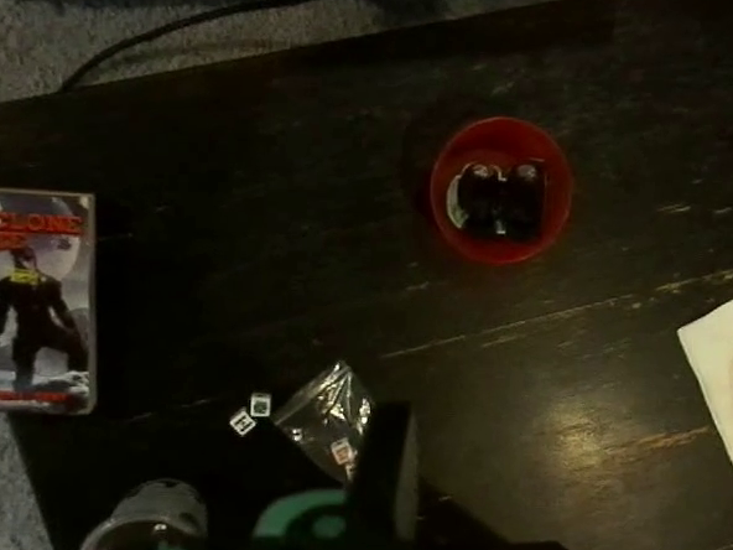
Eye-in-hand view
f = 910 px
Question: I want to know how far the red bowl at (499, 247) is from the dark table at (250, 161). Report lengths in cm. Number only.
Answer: 21.8

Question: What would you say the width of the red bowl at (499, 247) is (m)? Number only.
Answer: 0.120

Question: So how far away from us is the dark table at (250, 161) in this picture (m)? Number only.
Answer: 0.751

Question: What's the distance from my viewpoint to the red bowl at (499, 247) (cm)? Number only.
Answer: 76.4

